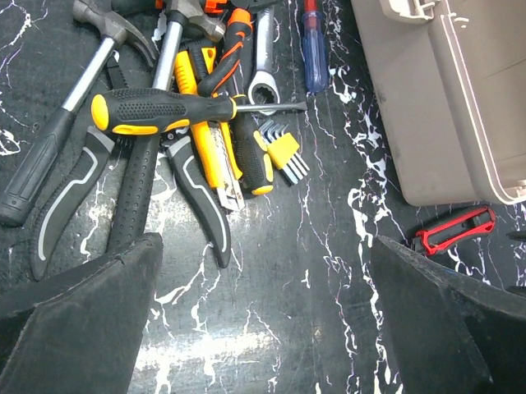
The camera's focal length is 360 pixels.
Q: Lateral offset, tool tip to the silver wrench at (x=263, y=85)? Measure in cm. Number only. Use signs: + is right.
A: -0.4
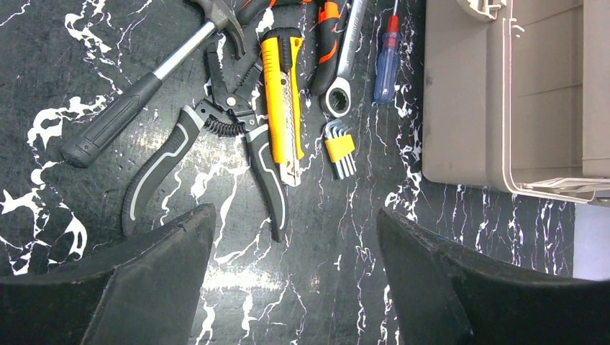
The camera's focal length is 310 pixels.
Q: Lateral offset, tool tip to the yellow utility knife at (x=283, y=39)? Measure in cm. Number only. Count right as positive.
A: -1.2
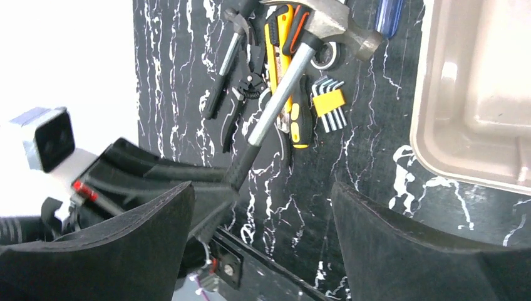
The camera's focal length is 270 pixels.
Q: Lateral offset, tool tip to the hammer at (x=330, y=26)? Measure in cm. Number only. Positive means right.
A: +4.3
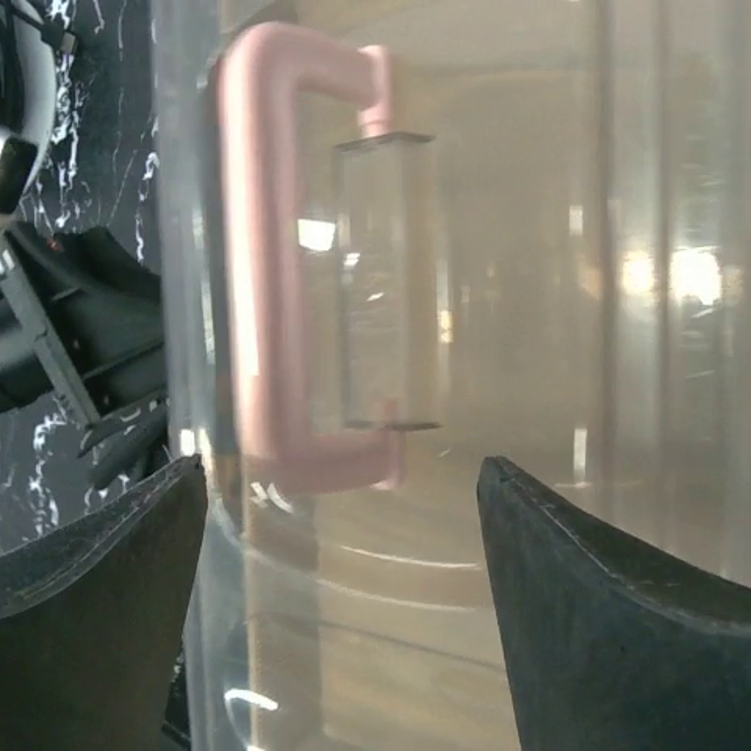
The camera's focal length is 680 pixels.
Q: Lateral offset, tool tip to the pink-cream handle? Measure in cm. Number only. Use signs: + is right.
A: -1.1
